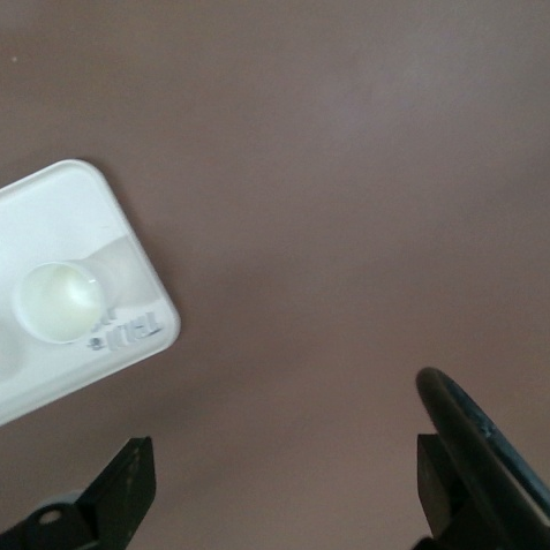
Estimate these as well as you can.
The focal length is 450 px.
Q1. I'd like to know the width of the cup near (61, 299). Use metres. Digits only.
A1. 0.099

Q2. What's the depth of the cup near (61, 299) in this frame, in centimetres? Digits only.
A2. 47.5

